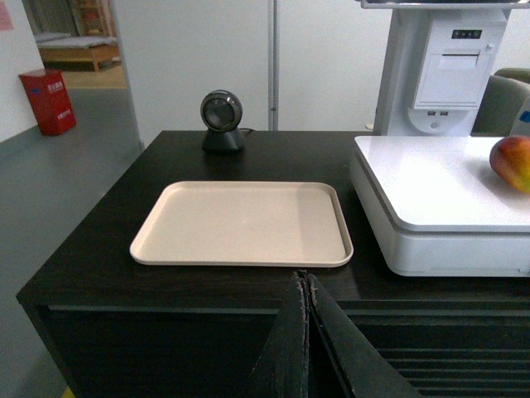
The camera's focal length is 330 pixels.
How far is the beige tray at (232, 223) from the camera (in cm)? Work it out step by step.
Actual size ≈ 30.3 cm
Edges: (144, 222), (346, 225)
Size in the image = √((346 - 144)² + (225 - 222)²) = 202 px
Distance from the camera = focal length × actual size / size in the image = 330 × 30.3 / 202 = 49.5 cm
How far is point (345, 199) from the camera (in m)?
0.58
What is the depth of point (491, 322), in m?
0.40
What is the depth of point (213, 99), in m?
0.71
